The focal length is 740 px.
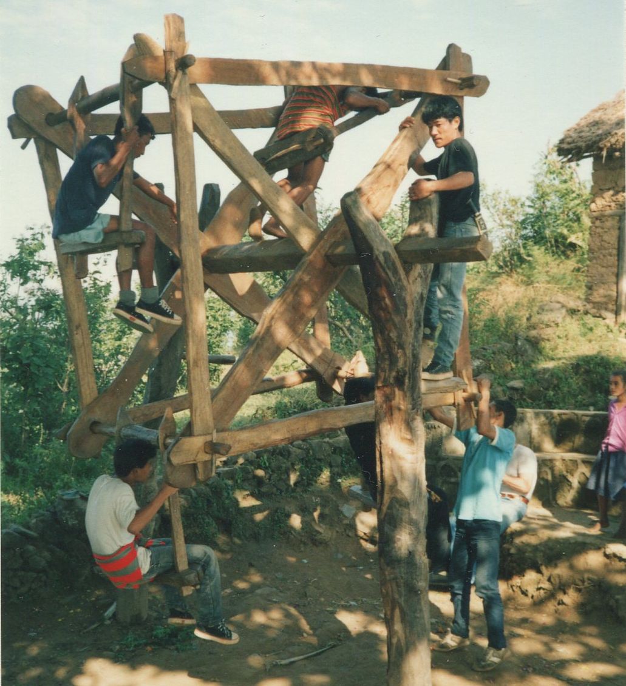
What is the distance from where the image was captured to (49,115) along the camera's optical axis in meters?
4.64

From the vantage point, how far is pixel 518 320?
12.3 m

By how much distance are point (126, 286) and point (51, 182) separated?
96 cm

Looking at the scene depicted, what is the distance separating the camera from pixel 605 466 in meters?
7.05

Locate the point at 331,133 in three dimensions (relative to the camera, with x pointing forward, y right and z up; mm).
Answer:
(4340, 106, 1227)

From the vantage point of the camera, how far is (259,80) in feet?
11.7

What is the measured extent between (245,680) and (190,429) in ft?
7.82

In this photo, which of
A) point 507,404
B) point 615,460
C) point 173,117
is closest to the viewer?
point 173,117

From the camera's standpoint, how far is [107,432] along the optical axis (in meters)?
4.82

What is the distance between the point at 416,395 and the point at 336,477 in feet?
16.5

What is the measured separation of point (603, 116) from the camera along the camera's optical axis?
39.5 feet

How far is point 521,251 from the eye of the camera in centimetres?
1504

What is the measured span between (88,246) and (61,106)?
1055 mm

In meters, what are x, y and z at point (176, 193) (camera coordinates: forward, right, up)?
(3.36, -0.62, 0.68)

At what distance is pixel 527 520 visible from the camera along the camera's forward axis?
7.39m

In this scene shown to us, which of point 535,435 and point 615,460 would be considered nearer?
point 615,460

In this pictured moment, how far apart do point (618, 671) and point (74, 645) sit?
3.97 m

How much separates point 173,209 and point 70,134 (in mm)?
792

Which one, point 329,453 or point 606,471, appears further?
point 329,453

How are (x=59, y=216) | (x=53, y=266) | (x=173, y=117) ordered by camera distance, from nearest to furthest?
(x=173, y=117) < (x=59, y=216) < (x=53, y=266)

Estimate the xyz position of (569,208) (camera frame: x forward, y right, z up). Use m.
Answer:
(15.48, 5.34, 2.80)

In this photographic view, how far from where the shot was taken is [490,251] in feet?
11.4

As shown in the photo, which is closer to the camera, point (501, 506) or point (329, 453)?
point (501, 506)
